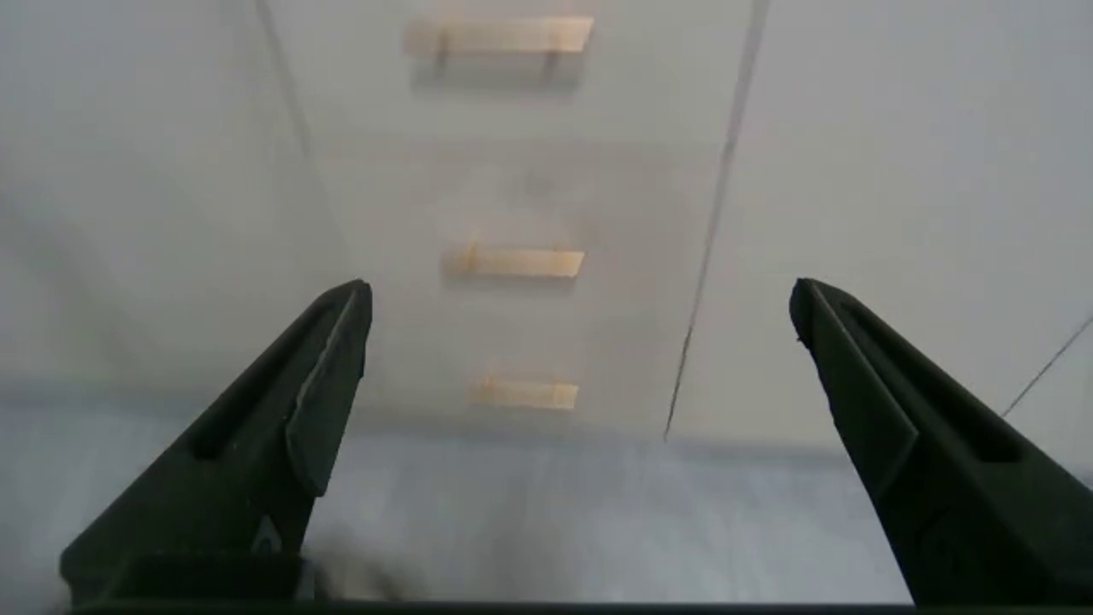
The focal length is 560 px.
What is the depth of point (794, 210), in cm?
55.0
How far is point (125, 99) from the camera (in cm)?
54.2
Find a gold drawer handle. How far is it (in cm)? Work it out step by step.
Pixel: (549, 395)
Edges: (475, 389), (576, 398)
Span in the image = sqrt((576 - 475)^2 + (398 - 389)^2) = 101 px
Physical span ≈ 14.8 cm
Distance = focal length * physical span / span in the image = 560 * 14.8 / 101 = 82.1 cm
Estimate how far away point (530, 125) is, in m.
0.51
